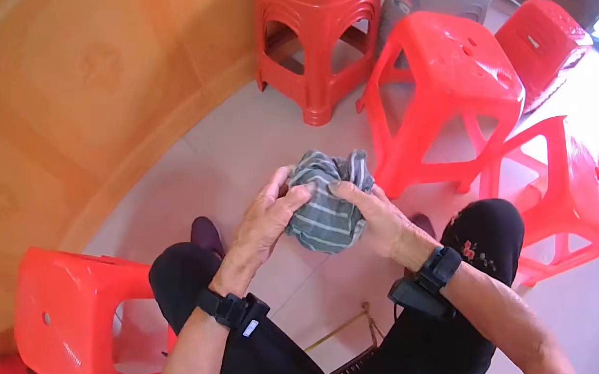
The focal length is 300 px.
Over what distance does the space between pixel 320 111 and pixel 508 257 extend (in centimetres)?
75.3

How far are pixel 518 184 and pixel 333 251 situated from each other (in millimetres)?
894

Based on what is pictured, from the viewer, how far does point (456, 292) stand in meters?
0.310

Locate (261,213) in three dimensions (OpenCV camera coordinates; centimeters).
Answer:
(-4.2, 2.9, 33.7)

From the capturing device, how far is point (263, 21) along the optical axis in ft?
2.650

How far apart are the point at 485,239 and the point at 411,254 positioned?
0.427 feet

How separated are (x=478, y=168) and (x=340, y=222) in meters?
0.630

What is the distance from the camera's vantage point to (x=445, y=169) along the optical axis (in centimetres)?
76.5

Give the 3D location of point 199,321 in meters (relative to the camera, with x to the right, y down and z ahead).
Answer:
(-0.114, 0.137, 0.292)

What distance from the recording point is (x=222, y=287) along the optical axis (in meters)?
0.311

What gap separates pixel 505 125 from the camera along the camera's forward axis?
1.946 ft

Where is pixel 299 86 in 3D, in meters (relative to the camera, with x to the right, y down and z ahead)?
(-0.010, -0.307, 0.891)

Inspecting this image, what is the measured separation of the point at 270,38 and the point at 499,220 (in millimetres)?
997

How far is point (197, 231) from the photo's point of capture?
859mm

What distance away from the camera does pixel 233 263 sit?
1.039 feet

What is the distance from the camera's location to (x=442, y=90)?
0.549 meters

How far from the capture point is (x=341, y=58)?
37.65 inches
